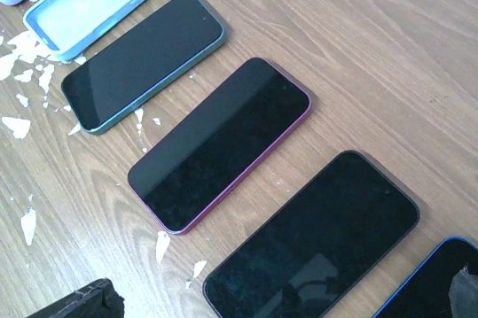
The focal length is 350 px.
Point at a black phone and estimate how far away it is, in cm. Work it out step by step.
Pixel: (290, 272)
Edge pixels: (272, 216), (344, 294)
Size in pixels = sqrt((344 - 272)^2 + (294 - 216)^2) = 106 px
Actual size: about 7.0 cm
Distance from the camera = focal length * actual size / size in pixels = 350 * 7.0 / 106 = 23.1 cm
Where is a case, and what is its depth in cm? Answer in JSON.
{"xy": [91, 2], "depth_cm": 33.6}
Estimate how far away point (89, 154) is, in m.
0.289
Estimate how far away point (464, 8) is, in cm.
28.0
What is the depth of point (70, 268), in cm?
26.1
